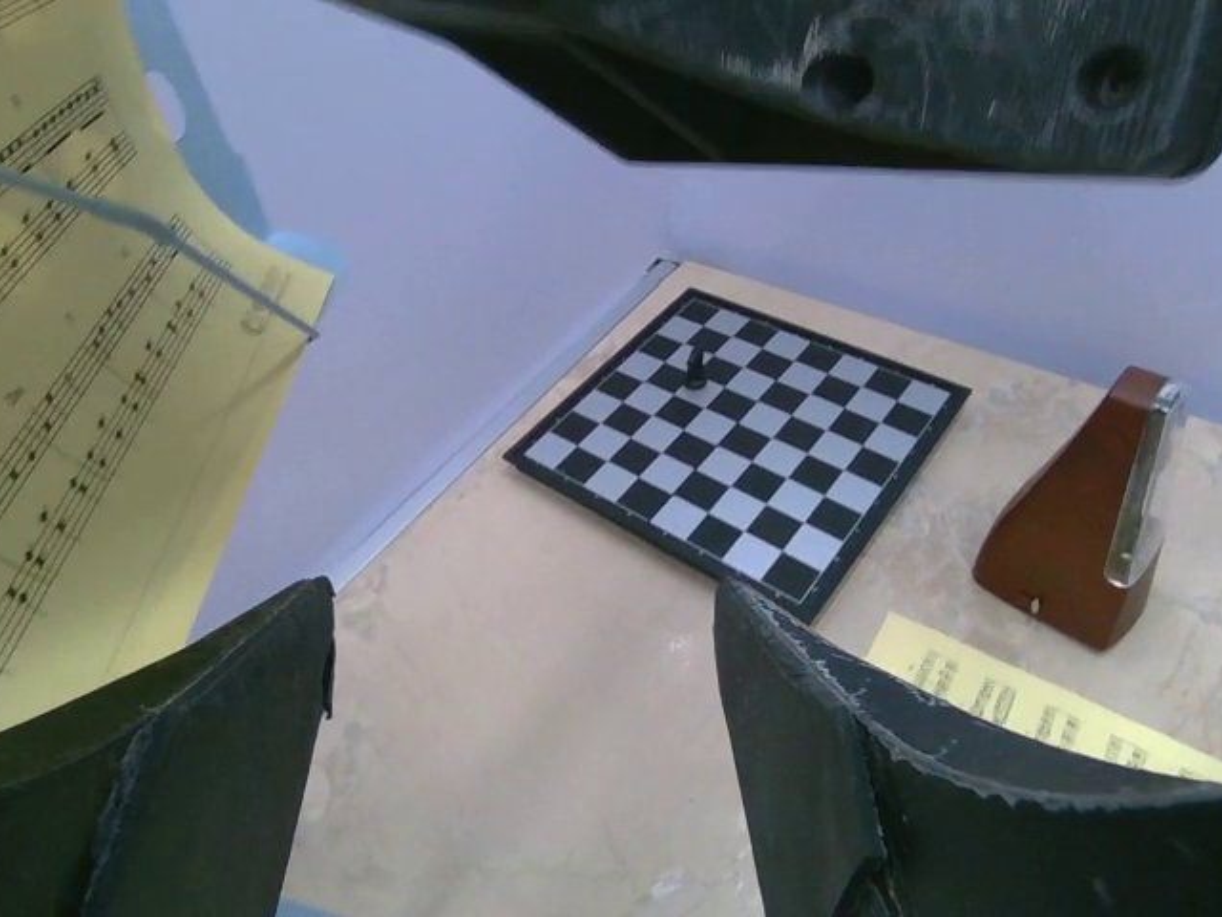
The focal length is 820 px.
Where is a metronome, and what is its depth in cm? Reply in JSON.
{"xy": [1079, 516], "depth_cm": 55.2}
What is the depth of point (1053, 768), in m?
0.07
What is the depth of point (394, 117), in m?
0.62
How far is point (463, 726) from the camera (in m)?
0.61
